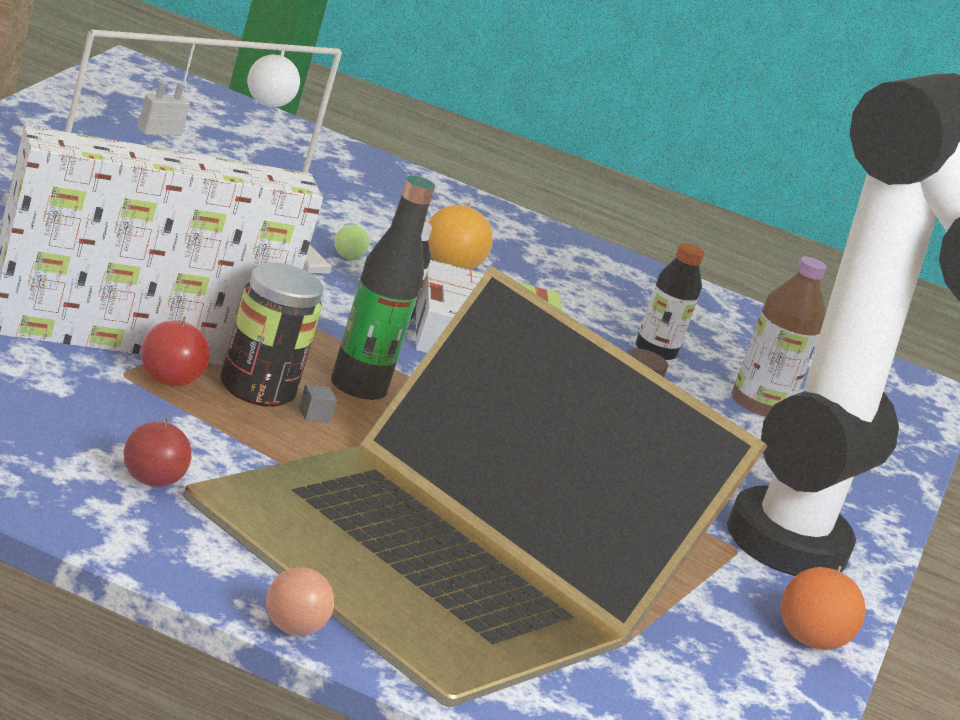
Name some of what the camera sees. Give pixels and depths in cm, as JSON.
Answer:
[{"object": "box", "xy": [140, 239], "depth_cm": 238.2}, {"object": "ball", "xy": [273, 80], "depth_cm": 265.3}]

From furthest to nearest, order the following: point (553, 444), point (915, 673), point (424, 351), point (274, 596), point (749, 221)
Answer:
point (749, 221) → point (915, 673) → point (424, 351) → point (553, 444) → point (274, 596)

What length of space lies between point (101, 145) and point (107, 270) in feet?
0.40

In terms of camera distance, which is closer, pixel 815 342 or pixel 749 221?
pixel 815 342

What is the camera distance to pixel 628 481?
2.25 metres

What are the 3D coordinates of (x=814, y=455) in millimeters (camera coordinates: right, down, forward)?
(323, 92, 2381)

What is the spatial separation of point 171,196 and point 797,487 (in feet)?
2.19

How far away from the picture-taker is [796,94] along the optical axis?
17.223ft

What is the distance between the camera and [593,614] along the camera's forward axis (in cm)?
221.6

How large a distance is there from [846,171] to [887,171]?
3.04 m

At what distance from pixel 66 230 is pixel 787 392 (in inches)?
33.41

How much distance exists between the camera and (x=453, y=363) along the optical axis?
2.37 meters

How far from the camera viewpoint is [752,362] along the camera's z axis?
2743 mm

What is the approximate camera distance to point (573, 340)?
2324 mm

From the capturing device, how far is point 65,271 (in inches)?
93.60

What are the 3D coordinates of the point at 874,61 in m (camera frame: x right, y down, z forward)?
(0.830, -0.628, 5.190)

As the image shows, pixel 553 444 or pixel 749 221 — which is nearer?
pixel 553 444

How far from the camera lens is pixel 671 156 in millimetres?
5356
